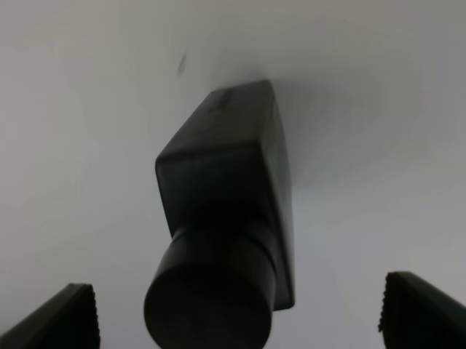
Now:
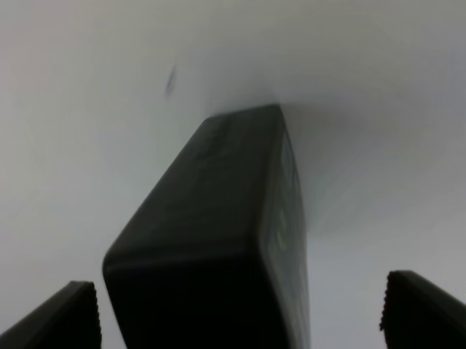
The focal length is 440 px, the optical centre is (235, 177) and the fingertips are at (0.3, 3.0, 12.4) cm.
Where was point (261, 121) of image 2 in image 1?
[257, 90]
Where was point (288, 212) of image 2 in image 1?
[281, 152]
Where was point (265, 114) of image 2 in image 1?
[259, 86]
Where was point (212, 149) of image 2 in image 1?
[221, 105]
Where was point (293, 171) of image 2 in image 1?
[282, 132]
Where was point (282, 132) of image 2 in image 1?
[273, 99]
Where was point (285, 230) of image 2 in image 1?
[277, 157]
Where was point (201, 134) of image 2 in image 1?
[209, 99]
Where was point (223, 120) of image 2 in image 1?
[225, 90]
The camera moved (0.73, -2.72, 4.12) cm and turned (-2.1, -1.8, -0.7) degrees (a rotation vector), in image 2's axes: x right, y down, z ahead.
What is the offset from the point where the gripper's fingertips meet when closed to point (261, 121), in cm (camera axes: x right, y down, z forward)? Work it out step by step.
In image 1: (257, 90)
Lens distortion: small
With the camera's turn undone = (257, 90) rotated by (2.1, 1.8, 0.7) degrees = (272, 73)
Parallax in y = 73 - 121 = -48 px
Pixels from centre = 73 - 177 = -104 px
Depth = (focal length * move down - pixels from centre * move ahead) / parallax = (440 * (-2.72) - (-104) * 4.12) / (-48) = (-1196.8 - (-428.48)) / (-48) = -768.32 / (-48) = 16.0 cm
Right of the camera = (x - centre x) * depth / focal length = (261 - 235) * 16.0 / 440 = 0.9 cm
Down from the camera = (y - centre y) * depth / focal length = (121 - 177) * 16.0 / 440 = -2.0 cm
Offset = (right, down, depth) - fingertips = (0.9, -2.0, 16.0) - (0.3, 3.0, 12.4) = (0.6, -5.0, 3.6) cm
Between the fingers? no
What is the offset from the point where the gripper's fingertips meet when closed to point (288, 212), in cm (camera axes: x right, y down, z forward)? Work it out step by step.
In image 1: (281, 152)
Lens distortion: small
With the camera's turn undone = (281, 152) rotated by (2.1, 1.8, 0.7) degrees = (296, 136)
Parallax in y = 136 - 212 = -76 px
Pixels from centre = 136 - 177 = -41 px
Depth = (focal length * move down - pixels from centre * move ahead) / parallax = (440 * (-2.72) - (-41) * 4.12) / (-76) = (-1196.8 - (-168.92)) / (-76) = -1027.88 / (-76) = 13.5 cm
Right of the camera = (x - centre x) * depth / focal length = (288 - 235) * 13.5 / 440 = 1.6 cm
Down from the camera = (y - centre y) * depth / focal length = (212 - 177) * 13.5 / 440 = 1.1 cm
Offset = (right, down, depth) - fingertips = (1.6, 1.1, 13.5) - (0.3, 3.0, 12.4) = (1.3, -1.9, 1.1) cm
Between the fingers? no
